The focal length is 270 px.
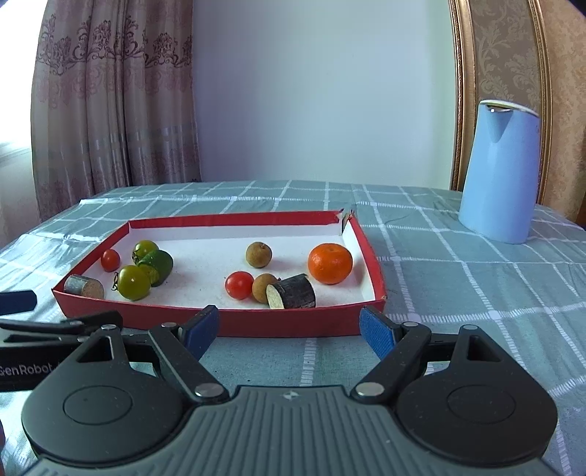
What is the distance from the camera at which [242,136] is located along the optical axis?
4.079 feet

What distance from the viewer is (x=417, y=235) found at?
1.246ft

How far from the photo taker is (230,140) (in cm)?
127.4

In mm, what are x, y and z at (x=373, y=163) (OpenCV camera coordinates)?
(345, -337, 1071)

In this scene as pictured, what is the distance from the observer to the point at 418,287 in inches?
10.34

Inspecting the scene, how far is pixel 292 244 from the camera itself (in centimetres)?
35.0

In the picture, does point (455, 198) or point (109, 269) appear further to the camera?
point (455, 198)

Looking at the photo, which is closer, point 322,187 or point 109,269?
point 109,269

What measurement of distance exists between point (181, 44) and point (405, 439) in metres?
1.615

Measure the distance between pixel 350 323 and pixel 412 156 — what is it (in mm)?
999

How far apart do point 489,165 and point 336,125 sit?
814 millimetres

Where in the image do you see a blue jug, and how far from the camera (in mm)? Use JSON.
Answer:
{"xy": [500, 171], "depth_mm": 336}

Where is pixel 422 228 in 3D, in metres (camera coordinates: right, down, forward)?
(0.212, -0.026, 0.406)

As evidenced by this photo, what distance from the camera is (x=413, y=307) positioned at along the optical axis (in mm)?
236

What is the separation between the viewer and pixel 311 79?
3.323 feet

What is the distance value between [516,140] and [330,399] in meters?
0.467

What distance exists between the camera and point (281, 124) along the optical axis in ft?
3.773

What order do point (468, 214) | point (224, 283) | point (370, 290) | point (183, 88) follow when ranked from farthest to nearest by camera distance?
point (183, 88) > point (468, 214) > point (224, 283) > point (370, 290)
